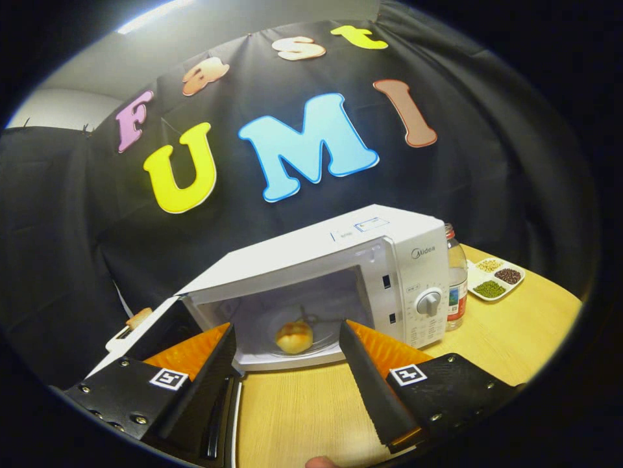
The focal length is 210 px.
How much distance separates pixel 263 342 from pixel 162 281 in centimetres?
55.0

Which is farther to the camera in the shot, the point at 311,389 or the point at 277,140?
the point at 277,140

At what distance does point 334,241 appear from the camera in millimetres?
283

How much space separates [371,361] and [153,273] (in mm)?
831

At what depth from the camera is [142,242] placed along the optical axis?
2.000 ft

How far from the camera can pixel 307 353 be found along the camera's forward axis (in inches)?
11.55

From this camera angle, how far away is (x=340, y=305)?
413 mm

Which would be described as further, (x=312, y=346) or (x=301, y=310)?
(x=301, y=310)

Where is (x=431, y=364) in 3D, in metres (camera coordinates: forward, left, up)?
(0.067, -0.058, -0.066)

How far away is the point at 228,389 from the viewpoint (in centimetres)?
23.0

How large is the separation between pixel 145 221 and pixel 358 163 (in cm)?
75.7

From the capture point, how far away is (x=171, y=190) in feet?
1.954

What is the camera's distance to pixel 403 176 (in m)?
0.559

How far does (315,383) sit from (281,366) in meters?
0.068

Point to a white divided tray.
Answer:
(494, 278)

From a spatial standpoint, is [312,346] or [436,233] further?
[312,346]

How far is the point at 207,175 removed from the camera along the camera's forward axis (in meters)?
0.591

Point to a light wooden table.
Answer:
(514, 338)

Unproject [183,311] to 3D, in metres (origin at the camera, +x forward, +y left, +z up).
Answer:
(0.238, 0.174, -0.123)

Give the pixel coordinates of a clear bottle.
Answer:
(456, 279)
